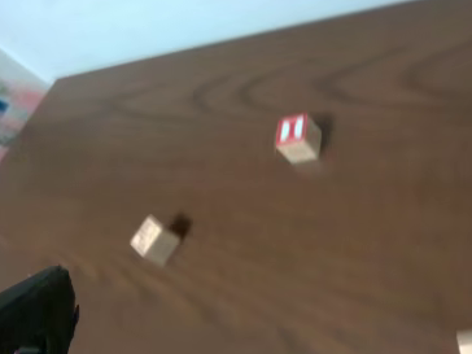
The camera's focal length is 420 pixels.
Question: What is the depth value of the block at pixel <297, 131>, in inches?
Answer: 14.7 in

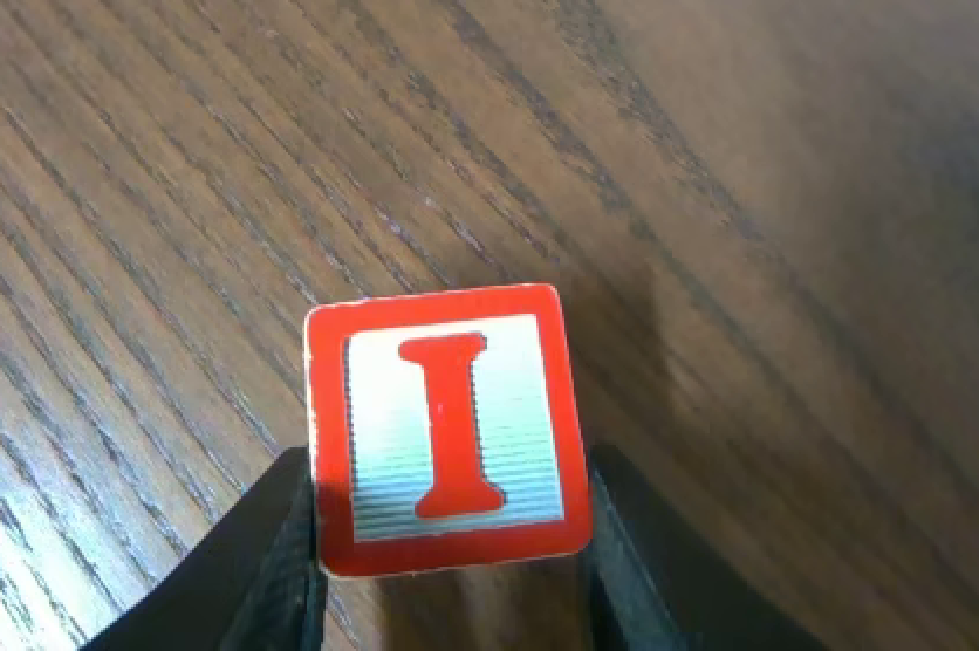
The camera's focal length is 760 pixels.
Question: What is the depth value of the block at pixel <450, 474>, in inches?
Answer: 3.3 in

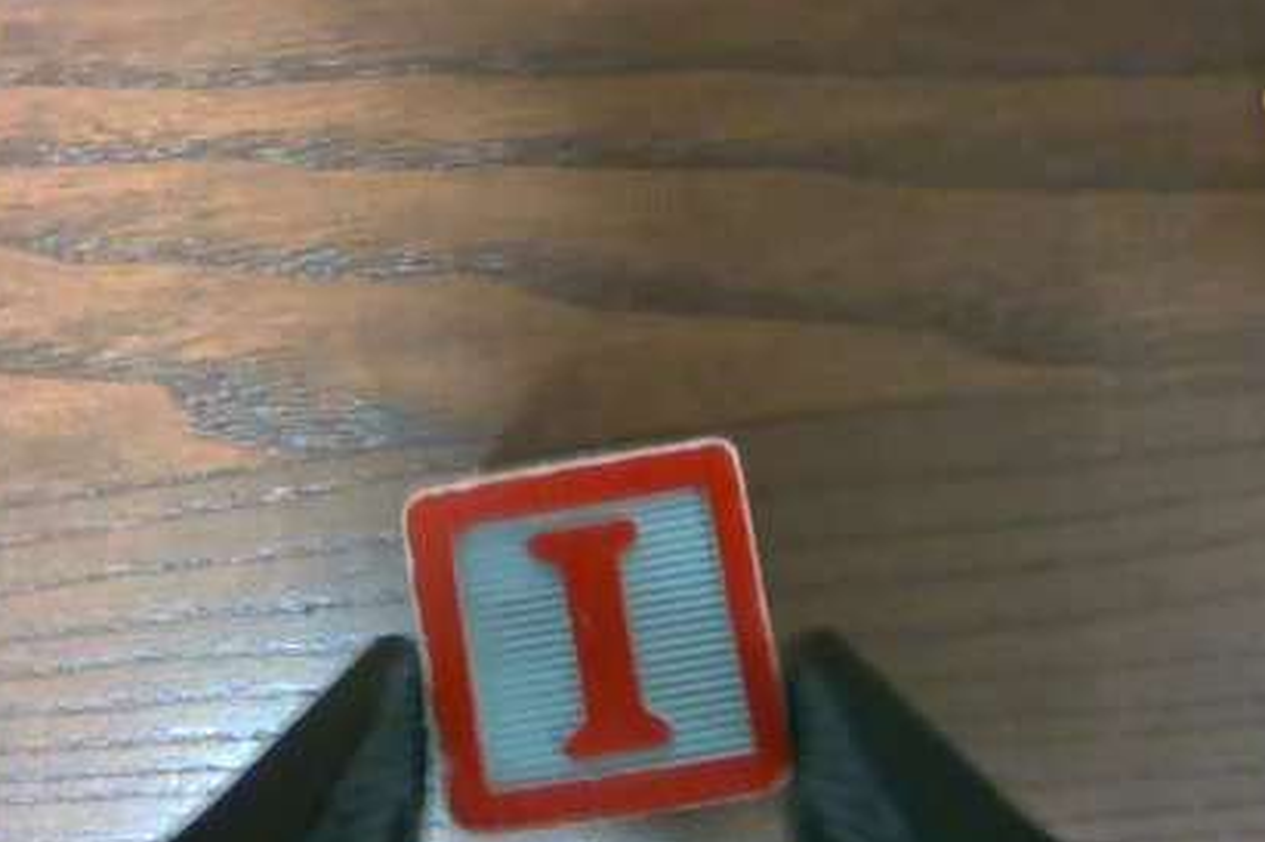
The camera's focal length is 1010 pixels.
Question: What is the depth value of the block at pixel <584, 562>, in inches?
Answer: 3.4 in

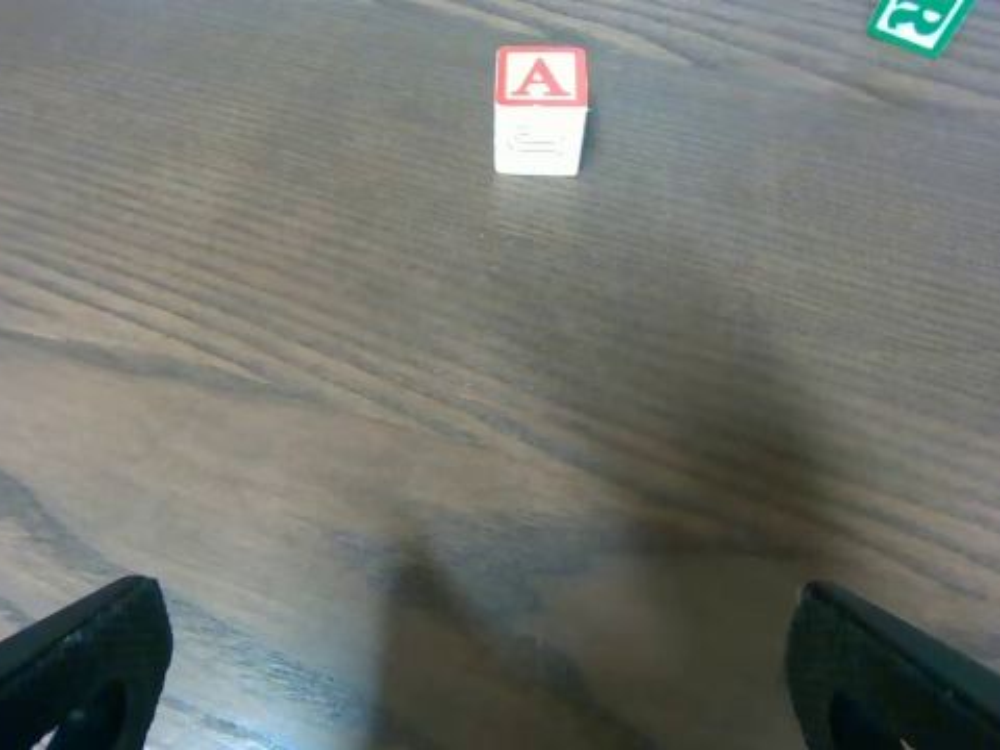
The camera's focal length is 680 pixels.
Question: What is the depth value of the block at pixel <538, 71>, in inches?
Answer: 8.7 in

